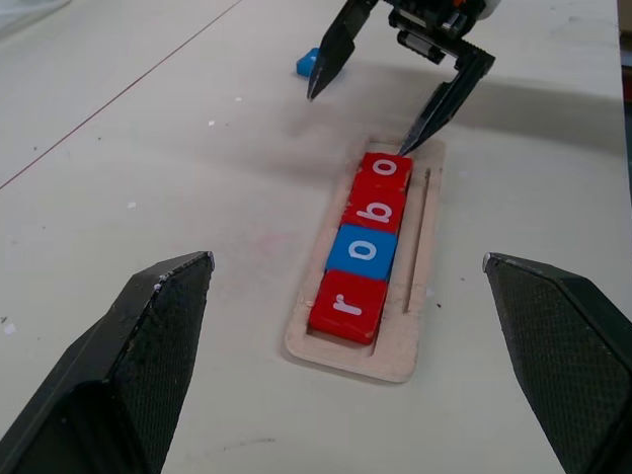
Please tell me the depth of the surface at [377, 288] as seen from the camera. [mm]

188

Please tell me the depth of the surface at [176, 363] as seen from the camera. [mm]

78

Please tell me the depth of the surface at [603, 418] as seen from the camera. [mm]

62

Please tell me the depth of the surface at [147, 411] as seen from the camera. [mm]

66

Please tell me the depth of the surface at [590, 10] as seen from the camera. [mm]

389

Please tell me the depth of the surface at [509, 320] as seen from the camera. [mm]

91

